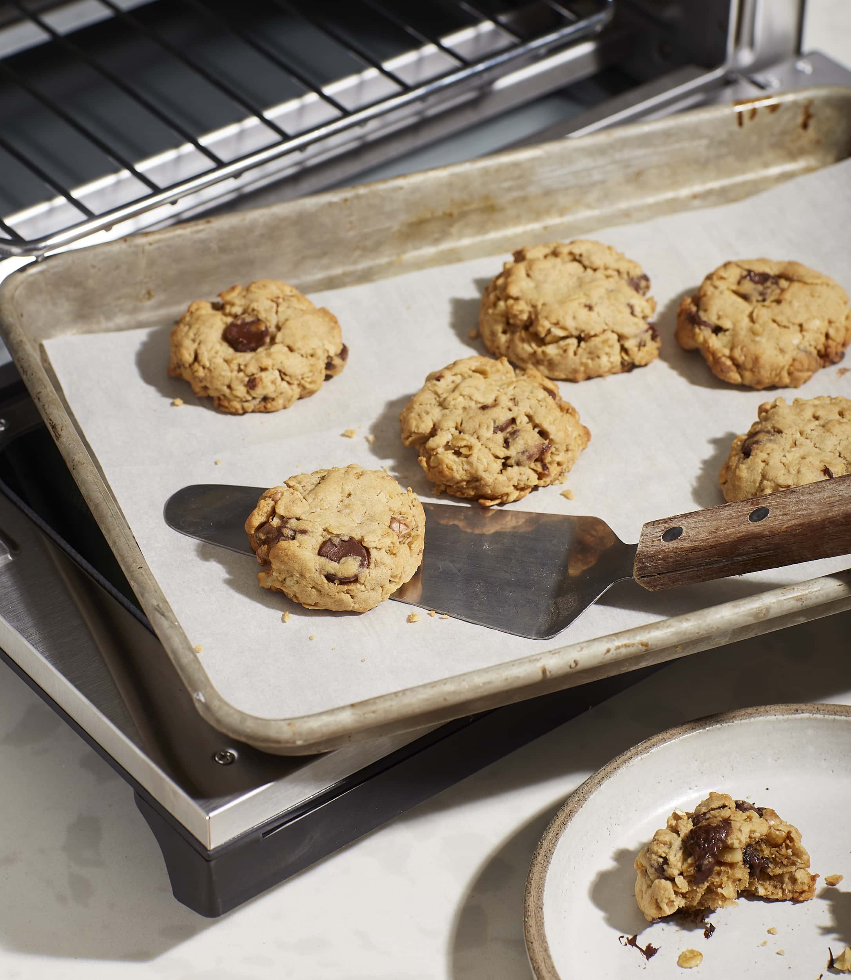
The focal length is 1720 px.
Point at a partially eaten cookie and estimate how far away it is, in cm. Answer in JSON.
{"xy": [722, 859], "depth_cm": 58.7}
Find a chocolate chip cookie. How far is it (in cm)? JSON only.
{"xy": [491, 429], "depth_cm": 67.6}
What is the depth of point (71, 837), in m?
0.646
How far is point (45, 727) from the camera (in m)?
0.679
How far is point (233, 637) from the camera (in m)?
0.615
